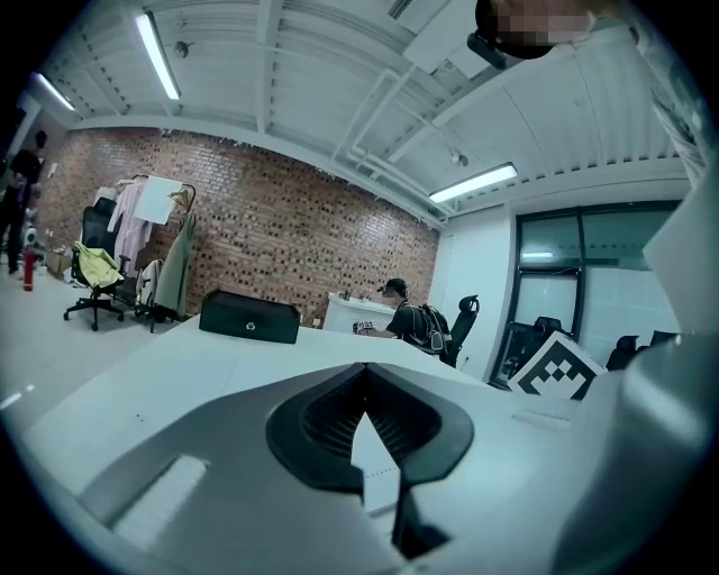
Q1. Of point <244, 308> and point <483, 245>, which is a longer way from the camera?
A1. point <483, 245>

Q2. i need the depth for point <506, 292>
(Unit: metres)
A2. 1.86 m

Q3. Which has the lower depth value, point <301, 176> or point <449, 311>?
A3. point <301, 176>

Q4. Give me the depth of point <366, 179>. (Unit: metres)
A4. 2.28 m

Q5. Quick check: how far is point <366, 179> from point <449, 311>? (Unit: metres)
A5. 2.44 m

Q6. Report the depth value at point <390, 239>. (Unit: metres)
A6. 2.62 m

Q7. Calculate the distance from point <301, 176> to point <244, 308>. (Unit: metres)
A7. 2.26 m

